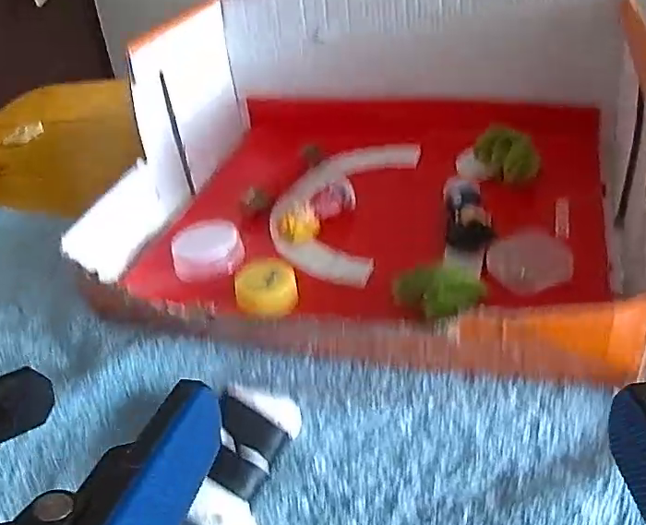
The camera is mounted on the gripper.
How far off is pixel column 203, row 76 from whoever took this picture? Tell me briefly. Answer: Somewhere near 36.9 centimeters.
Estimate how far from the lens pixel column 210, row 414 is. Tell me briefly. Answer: About 11.6 centimeters.
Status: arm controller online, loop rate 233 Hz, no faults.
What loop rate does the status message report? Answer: The reported loop rate is 233 Hz.
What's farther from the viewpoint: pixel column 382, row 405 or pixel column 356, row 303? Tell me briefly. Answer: My answer is pixel column 356, row 303.
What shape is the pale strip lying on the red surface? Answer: It is curved like a letter C.
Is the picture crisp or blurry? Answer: The picture is somewhat blurry.
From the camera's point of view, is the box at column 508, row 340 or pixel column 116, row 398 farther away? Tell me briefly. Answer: Pixel column 116, row 398 is the farther one.
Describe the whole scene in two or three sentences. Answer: An open box with a red floor sits on a fuzzy blue surface and holds several small items, including green leafy-looking pieces, round pieces and a curved pale strip. In front of it lies a black-and-white object, near the dark and blue parts of a gripper. Something yellowish-brown is visible at the left behind the box.
